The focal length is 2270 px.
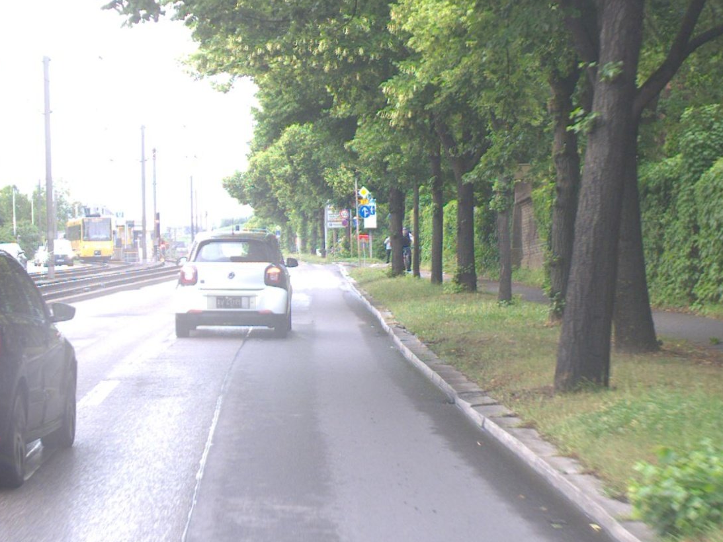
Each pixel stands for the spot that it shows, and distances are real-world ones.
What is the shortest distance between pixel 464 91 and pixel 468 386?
19.9m

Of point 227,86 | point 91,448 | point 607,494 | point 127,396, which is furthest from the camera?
point 227,86

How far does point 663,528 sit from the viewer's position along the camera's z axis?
35.1ft

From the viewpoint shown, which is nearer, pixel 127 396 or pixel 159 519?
pixel 159 519

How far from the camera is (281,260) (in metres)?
31.8

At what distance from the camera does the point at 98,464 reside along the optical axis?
14853mm

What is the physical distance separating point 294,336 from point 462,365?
782 centimetres

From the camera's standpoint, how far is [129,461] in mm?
14948

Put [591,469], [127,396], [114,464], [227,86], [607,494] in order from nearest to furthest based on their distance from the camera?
[607,494] < [591,469] < [114,464] < [127,396] < [227,86]

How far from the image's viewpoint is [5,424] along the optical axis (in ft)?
39.8

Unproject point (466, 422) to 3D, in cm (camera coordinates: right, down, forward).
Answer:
(84, 121, 1823)

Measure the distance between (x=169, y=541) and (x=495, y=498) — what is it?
2.88 metres

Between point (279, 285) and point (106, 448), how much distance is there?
1595cm

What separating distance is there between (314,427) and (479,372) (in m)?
5.39

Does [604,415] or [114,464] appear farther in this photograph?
[604,415]

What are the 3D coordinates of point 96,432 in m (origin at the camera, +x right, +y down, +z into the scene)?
(-1.99, 1.20, 16.95)

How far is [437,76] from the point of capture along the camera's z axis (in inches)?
1635

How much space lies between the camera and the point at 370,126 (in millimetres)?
66750

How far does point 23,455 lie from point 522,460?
4.11 metres

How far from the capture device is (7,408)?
1206 cm

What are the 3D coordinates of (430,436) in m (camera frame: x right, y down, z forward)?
(0.52, 1.22, 16.90)

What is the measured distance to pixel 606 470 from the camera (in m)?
13.6

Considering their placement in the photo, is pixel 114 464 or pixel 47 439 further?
pixel 114 464
